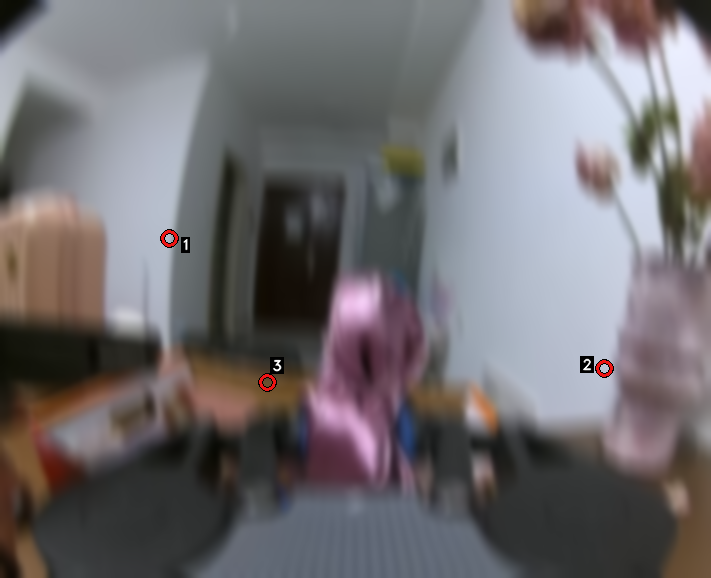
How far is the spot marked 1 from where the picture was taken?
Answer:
~2.24 m
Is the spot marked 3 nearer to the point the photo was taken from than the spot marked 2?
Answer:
yes
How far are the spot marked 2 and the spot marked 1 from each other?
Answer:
~2.72 m
